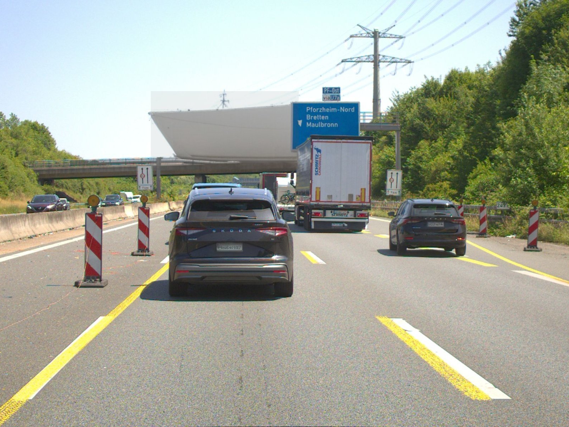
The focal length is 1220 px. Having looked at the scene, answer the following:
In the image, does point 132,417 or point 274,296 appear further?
point 274,296

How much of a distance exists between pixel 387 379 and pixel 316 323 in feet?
13.3

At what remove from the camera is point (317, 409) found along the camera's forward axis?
8705mm

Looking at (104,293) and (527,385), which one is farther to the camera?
(104,293)

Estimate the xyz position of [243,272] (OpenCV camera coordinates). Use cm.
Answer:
(-56, 79, 1657)

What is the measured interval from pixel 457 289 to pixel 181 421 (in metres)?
12.2

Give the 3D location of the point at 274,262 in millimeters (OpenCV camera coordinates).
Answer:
(-134, 660, 16599)

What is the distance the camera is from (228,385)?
31.9 feet

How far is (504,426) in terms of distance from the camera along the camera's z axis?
8.12 meters

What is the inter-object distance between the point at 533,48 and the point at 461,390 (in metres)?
73.1

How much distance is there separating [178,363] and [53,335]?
2.55 metres

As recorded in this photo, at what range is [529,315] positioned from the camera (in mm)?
15832

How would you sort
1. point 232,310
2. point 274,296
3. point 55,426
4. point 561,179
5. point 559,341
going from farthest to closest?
point 561,179
point 274,296
point 232,310
point 559,341
point 55,426

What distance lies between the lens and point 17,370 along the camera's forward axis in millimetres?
10268

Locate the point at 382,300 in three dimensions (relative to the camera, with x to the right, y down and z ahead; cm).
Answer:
(142, 125, 1768)

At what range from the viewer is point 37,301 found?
1702cm

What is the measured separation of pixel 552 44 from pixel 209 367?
72641mm

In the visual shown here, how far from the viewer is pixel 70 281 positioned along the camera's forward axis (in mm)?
20429

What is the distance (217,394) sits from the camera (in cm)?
918

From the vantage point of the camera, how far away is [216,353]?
11507 millimetres

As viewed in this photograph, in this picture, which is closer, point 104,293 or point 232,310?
point 232,310

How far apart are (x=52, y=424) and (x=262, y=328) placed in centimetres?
595

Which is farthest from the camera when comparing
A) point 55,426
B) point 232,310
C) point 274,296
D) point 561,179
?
point 561,179
